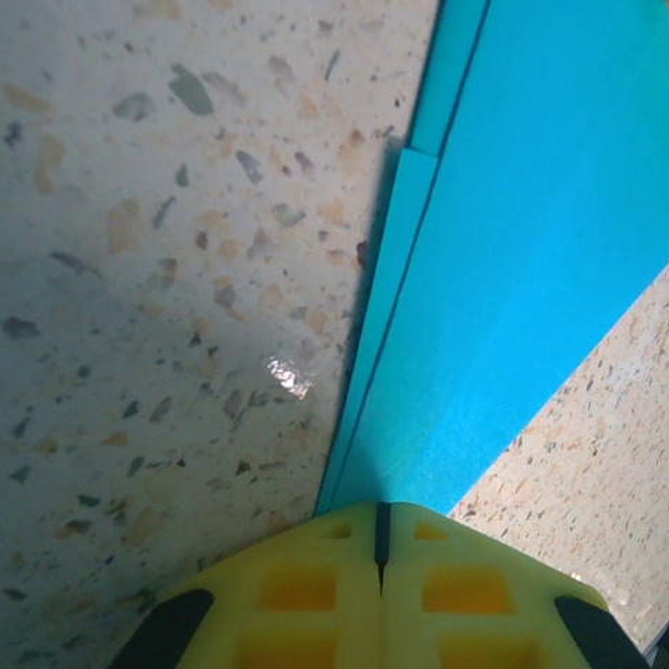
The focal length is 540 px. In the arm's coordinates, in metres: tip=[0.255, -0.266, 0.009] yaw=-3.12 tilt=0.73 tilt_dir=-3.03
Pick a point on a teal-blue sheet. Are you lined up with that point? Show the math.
Teal-blue sheet: pixel (556, 208)
Where the gripper would land if lowered straight down: (372, 524)
Gap right in the picture ~ 0.042 m
Gap up in the picture ~ 0.050 m
Picture right, in the arm's axes = (cos(yaw), sin(yaw)) = (cos(-3.12), sin(-3.12)) = (-1.000, -0.022)
Picture up, in the arm's axes = (-sin(yaw), cos(yaw)) = (0.022, -1.000)
Move = gap right * picture right + gap up * picture up = 0.042 * (-1.000, -0.022) + 0.050 * (0.022, -1.000) = (-0.041, -0.051) m
New position = tip + move = (0.255, -0.266) + (-0.041, -0.051) = (0.214, -0.317) m
Distance to move = sqrt((-0.041)**2 + (-0.051)**2) = 0.065 m
Lined up (within 0.02 m)? 0.065 >= 0.02, so no
